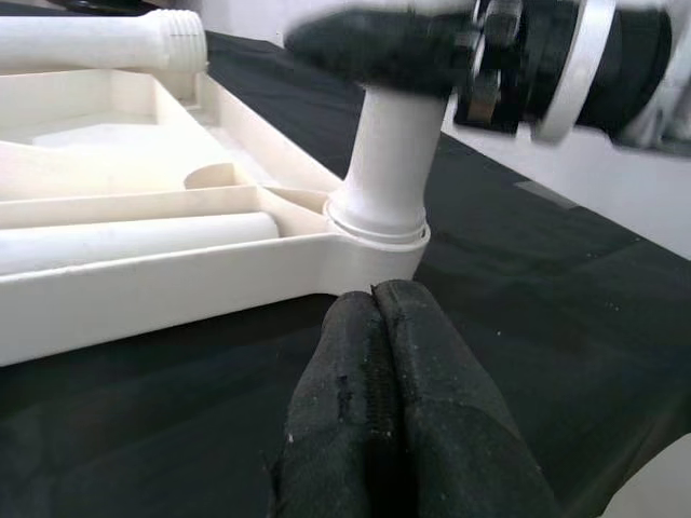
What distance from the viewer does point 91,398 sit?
172 mm

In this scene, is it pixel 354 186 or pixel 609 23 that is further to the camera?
pixel 354 186

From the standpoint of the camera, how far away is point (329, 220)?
0.758ft

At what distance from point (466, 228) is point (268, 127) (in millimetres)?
180

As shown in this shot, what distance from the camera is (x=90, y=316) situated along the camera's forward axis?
0.18 meters

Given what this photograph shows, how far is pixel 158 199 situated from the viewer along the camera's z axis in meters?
0.22

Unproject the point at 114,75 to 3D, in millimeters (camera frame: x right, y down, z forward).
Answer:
(-195, -155, 371)

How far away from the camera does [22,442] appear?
0.15 meters

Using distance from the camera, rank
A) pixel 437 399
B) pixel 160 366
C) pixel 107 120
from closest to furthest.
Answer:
1. pixel 437 399
2. pixel 160 366
3. pixel 107 120

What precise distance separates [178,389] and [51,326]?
5.4cm

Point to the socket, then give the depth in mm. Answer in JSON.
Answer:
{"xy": [376, 262], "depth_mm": 230}

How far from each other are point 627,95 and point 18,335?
24.1 centimetres

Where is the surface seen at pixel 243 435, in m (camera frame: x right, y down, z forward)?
(-0.040, 0.068, 0.171)

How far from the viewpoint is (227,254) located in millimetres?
193

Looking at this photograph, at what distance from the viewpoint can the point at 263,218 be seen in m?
0.23

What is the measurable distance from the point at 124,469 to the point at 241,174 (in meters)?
0.16

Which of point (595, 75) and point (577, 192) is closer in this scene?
point (595, 75)

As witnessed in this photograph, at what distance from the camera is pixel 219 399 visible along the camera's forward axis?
7.19 inches
